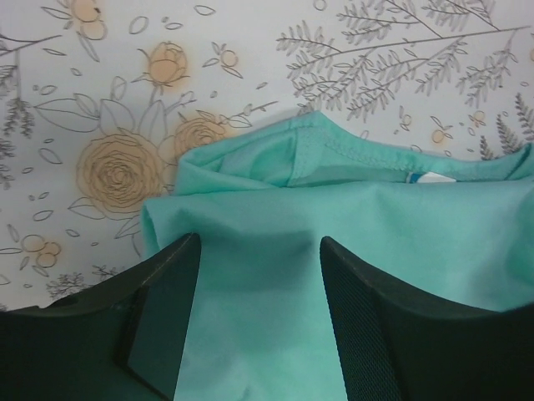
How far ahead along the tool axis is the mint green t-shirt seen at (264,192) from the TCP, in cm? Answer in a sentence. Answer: To be level with the mint green t-shirt seen at (264,192), the gripper must still advance 2.3 cm.
